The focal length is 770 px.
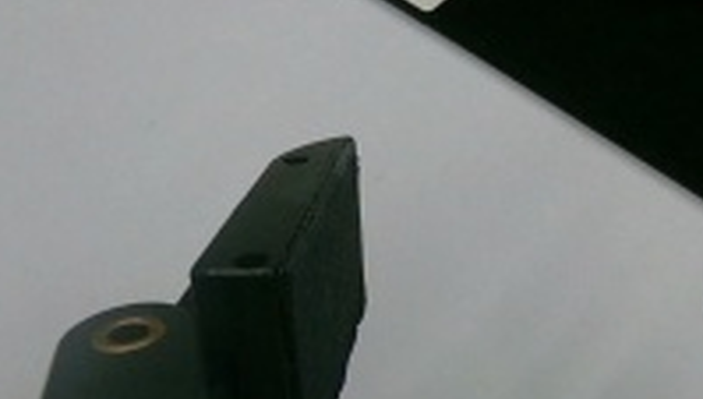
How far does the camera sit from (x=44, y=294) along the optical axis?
19.0cm

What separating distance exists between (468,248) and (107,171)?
0.307ft

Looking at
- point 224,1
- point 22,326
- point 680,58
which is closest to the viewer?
point 22,326

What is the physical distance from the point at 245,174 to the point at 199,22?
5.8 centimetres

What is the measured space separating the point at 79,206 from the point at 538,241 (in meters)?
0.113

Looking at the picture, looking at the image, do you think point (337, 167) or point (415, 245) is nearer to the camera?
point (337, 167)

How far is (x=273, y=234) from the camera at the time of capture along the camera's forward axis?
8.5 centimetres

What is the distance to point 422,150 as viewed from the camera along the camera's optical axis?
8.08 inches

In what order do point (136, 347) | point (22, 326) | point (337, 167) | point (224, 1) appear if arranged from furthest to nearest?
point (224, 1)
point (22, 326)
point (337, 167)
point (136, 347)

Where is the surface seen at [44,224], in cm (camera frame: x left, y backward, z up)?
(7.2, -20.1, -0.6)

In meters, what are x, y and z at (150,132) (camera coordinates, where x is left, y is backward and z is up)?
(0.051, -0.215, 0.017)

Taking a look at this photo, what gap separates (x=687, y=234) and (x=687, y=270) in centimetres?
1.0

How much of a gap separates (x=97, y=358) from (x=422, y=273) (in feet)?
0.377

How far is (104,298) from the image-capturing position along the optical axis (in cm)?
18.8

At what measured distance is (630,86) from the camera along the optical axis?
20.9 cm

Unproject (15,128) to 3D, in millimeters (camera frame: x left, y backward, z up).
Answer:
(85, -219, 18)

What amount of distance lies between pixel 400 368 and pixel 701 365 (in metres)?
0.069

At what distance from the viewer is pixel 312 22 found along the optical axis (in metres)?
0.234

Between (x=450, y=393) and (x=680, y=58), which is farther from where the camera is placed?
(x=680, y=58)

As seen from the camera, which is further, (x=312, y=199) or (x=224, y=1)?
(x=224, y=1)

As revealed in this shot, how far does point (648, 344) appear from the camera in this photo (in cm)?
16.8

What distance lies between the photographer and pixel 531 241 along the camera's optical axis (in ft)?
0.611

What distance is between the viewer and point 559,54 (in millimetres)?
217
